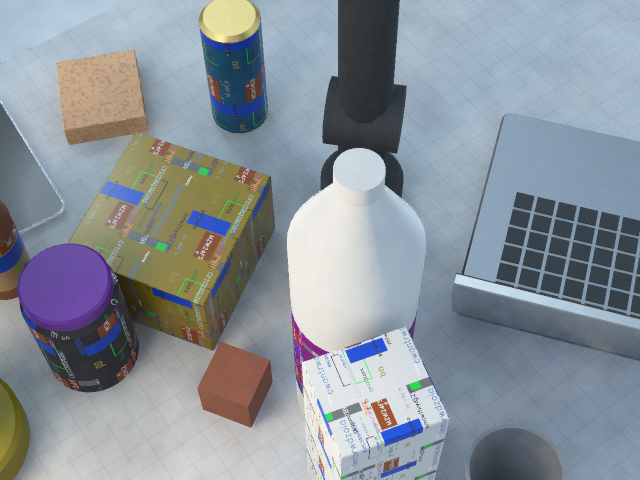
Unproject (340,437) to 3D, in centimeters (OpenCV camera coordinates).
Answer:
(1.2, 11.8, 63.8)

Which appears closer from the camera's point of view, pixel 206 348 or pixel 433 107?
pixel 206 348

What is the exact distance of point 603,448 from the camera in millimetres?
844

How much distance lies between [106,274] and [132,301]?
8.5cm

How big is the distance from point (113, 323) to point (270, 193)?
18.1cm

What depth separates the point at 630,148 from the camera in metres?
0.982

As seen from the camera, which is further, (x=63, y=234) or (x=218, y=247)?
(x=63, y=234)

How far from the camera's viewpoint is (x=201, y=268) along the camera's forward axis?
0.838m

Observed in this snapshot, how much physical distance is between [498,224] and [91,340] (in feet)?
1.209

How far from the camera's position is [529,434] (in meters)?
0.760

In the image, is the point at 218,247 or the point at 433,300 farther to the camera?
the point at 433,300

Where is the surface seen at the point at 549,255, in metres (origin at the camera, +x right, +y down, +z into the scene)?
(0.198, 0.013, 0.922)

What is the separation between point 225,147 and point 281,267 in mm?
141

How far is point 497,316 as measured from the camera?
0.842 m

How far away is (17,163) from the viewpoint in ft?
3.226

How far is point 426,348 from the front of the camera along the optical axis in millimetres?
891

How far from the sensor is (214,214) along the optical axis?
2.836 feet

